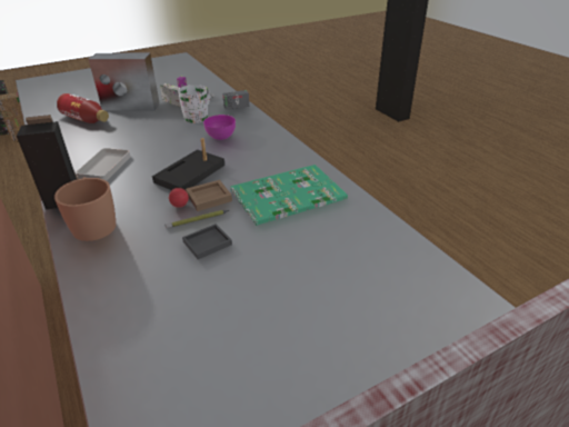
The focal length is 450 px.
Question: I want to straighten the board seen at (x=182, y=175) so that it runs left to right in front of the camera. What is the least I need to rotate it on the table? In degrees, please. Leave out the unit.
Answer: 57

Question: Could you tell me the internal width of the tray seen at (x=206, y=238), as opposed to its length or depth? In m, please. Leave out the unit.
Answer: 0.053

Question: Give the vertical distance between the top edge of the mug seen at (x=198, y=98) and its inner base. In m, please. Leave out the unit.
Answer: 0.079

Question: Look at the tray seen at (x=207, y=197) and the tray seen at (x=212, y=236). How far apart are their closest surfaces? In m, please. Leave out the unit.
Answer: 0.072

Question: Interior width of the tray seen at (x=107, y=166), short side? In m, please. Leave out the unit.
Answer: 0.070

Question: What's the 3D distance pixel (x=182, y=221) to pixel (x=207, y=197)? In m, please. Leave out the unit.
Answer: 0.091

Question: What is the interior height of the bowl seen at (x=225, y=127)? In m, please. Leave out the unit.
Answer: 0.040

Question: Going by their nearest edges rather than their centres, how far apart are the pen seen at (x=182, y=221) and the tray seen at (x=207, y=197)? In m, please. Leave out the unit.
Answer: 0.025

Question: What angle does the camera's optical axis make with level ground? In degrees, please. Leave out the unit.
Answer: 36

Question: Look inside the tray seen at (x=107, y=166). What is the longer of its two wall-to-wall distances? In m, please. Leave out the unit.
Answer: 0.122

